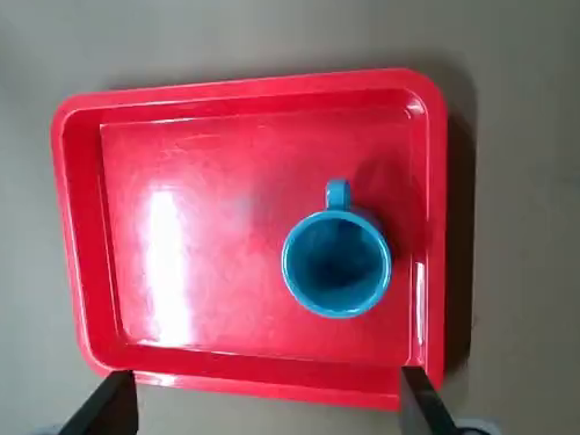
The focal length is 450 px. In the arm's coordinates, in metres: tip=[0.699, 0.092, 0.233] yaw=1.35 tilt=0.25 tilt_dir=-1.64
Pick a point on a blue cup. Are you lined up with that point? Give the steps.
Blue cup: at (334, 262)
Going straight down, the gripper lands at: (353, 241)
Gap right in the image ≈ -0.016 m
Gap up in the image ≈ -0.019 m
Image right, in the arm's axes = (cos(yaw), sin(yaw)) = (cos(1.35), sin(1.35)) = (0.219, 0.976)
Image up, in the arm's axes = (-sin(yaw), cos(yaw)) = (-0.976, 0.219)
Move = gap right * image right + gap up * image up = -0.016 * (0.219, 0.976) + (-0.019) * (-0.976, 0.219) = (0.015, -0.020) m
Goal = tip + move = (0.699, 0.092) + (0.015, -0.020) = (0.714, 0.072) m
Distance to move = sqrt(0.015^2 + (-0.020)^2) = 0.025 m
Lined up (within 0.02 m)? 0.025 >= 0.02, so no
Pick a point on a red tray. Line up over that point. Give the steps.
Red tray: at (191, 247)
Going straight down, the gripper lands at: (353, 241)
Gap right in the image ≈ -0.148 m
Gap up in the image ≈ -0.015 m
Image right, in the arm's axes = (cos(yaw), sin(yaw)) = (cos(1.35), sin(1.35)) = (0.219, 0.976)
Image up, in the arm's axes = (-sin(yaw), cos(yaw)) = (-0.976, 0.219)
Move = gap right * image right + gap up * image up = -0.148 * (0.219, 0.976) + (-0.015) * (-0.976, 0.219) = (-0.018, -0.148) m
Goal = tip + move = (0.699, 0.092) + (-0.018, -0.148) = (0.681, -0.056) m
Distance to move = sqrt((-0.018)^2 + (-0.148)^2) = 0.149 m
Lined up before the move (within 0.02 m)? 0.149 >= 0.02, so no
